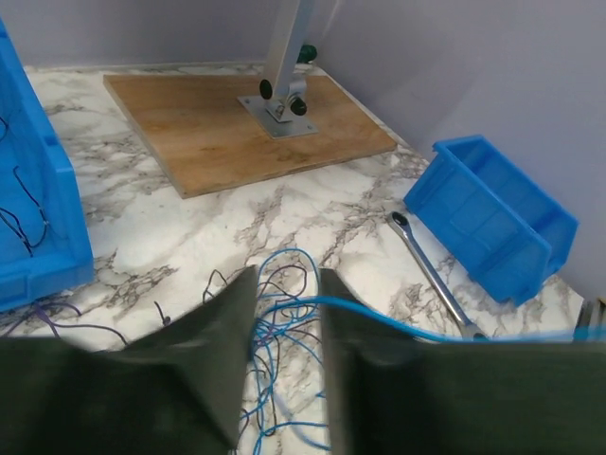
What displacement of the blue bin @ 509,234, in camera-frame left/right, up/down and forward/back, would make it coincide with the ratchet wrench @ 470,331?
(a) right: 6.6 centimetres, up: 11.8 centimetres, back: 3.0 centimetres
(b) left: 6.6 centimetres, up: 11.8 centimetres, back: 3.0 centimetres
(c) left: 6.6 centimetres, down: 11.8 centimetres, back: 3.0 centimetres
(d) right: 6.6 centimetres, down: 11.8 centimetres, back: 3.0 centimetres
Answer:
c
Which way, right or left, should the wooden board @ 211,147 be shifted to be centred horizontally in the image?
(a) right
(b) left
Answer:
a
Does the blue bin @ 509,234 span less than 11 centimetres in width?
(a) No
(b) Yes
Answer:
a
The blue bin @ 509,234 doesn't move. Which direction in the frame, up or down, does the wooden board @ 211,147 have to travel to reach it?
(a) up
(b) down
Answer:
b
